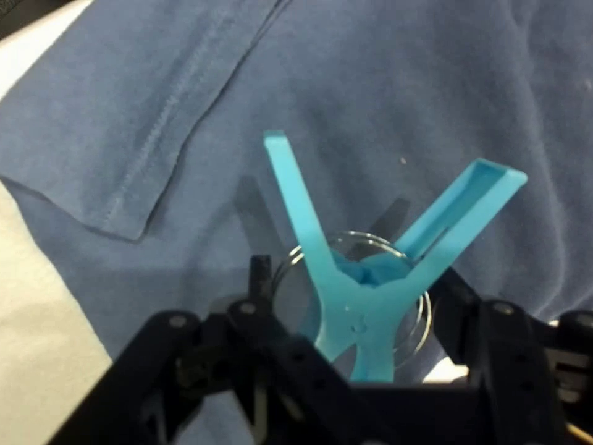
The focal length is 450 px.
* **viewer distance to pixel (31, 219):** 203 millimeters
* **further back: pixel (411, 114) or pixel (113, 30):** Pixel (411, 114)
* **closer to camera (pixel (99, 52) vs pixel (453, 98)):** Pixel (99, 52)
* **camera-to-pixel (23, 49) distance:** 182 millimeters
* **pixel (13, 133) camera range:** 168 millimeters
